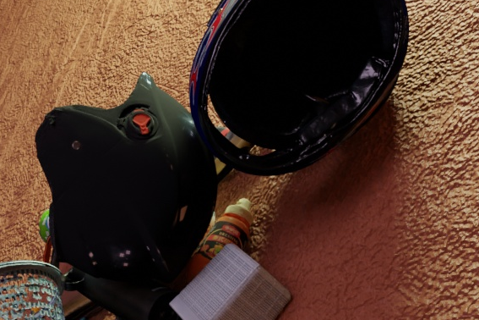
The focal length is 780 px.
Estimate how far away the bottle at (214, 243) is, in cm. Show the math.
Edges: (243, 198), (188, 281)
Actual size ≈ 13.5 cm
Size in the image = √((243 − 188)² + (281 − 198)²) = 100 px
Distance = focal length × actual size ÷ size in the image = 780 × 13.5 ÷ 100 = 105.3 cm
